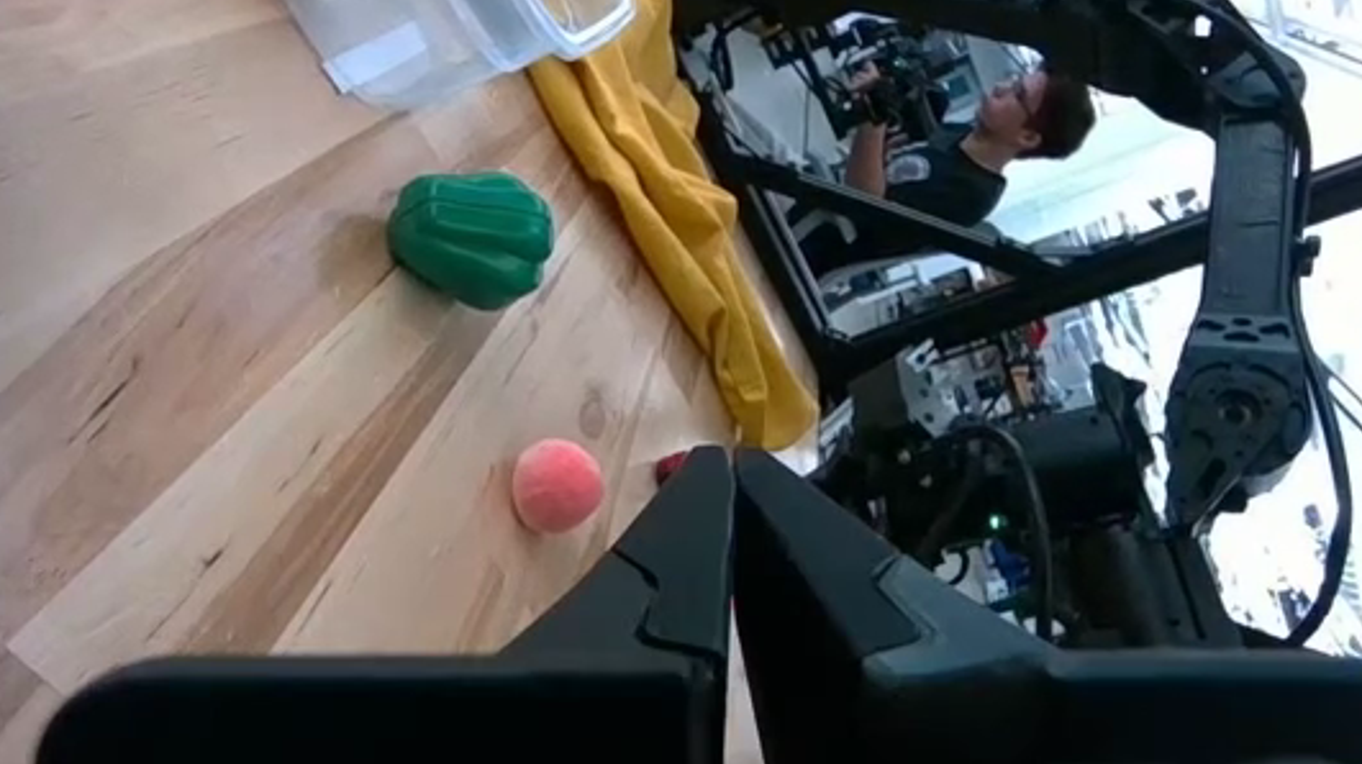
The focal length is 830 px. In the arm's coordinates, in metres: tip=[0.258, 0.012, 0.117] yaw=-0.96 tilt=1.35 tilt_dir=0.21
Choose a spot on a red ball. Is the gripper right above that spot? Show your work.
Red ball: at (555, 478)
Spot straight below the gripper: (96, 695)
Offset right in the picture: about 0.111 m
Offset up in the picture: about 0.113 m
Picture right, in the arm's axes = (cos(yaw), sin(yaw)) = (cos(-0.96), sin(-0.96)) = (0.574, -0.819)
Picture up, in the arm's axes = (-sin(yaw), cos(yaw)) = (0.819, 0.574)
Move = offset right * picture right + offset up * picture up = 0.111 * (0.574, -0.819) + 0.113 * (0.819, 0.574) = (0.156, -0.026) m
Goal = tip + move = (0.258, 0.012) + (0.156, -0.026) = (0.414, -0.014) m
Distance to move = sqrt(0.156^2 + (-0.026)^2) = 0.158 m
Lined up (within 0.02 m)? 0.158 >= 0.02, so no
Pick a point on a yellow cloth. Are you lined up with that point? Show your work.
Yellow cloth: at (619, 103)
Spot straight below the gripper: (96, 695)
Offset right in the picture: about 0.124 m
Offset up in the picture: about 0.393 m
Picture right, in the arm's axes = (cos(yaw), sin(yaw)) = (cos(-0.96), sin(-0.96)) = (0.574, -0.819)
Picture up, in the arm's axes = (-sin(yaw), cos(yaw)) = (0.819, 0.574)
Move = offset right * picture right + offset up * picture up = 0.124 * (0.574, -0.819) + 0.393 * (0.819, 0.574) = (0.393, 0.124) m
Goal = tip + move = (0.258, 0.012) + (0.393, 0.124) = (0.651, 0.136) m
Distance to move = sqrt(0.393^2 + 0.124^2) = 0.412 m
Lined up (within 0.02 m)? 0.412 >= 0.02, so no
